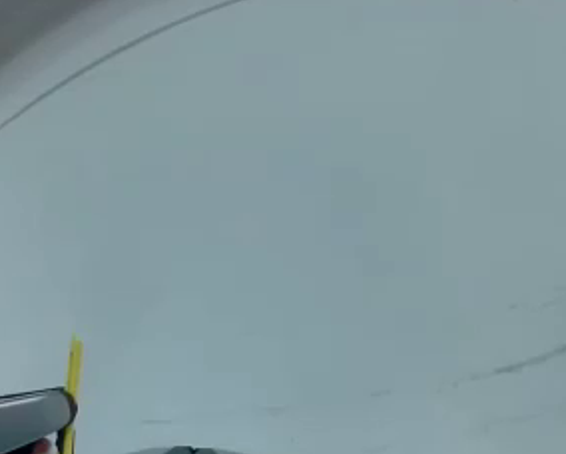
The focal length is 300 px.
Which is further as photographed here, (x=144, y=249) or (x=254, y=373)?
(x=144, y=249)

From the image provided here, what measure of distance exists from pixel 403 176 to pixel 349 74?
27.2cm

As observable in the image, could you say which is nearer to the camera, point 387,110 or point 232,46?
point 387,110

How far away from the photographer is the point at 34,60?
0.930m

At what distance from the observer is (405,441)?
48.4cm

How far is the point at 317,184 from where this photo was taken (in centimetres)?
64.3

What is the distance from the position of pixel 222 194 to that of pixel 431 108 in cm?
49.6

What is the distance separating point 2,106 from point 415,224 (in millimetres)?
1455

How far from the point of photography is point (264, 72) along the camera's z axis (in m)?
0.740

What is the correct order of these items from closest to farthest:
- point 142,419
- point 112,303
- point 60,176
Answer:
point 142,419 < point 112,303 < point 60,176

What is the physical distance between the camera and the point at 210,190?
66.3 centimetres

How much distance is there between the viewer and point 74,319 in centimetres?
60.5

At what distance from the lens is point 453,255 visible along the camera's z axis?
0.580m

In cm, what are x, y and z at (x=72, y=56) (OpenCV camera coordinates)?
(-68.7, -65.7, 88.3)

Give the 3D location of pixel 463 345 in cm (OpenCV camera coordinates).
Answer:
(35.1, 20.2, 53.0)

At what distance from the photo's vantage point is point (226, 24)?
2.650ft

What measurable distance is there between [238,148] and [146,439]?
69.4 cm

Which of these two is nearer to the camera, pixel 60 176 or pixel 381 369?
pixel 381 369

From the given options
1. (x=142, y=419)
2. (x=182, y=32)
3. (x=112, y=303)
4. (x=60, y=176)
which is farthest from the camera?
(x=182, y=32)

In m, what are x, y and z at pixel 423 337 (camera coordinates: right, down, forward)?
(0.271, 0.192, 0.541)

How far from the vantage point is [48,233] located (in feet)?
2.245

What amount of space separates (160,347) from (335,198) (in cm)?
48.2

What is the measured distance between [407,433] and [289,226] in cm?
46.2
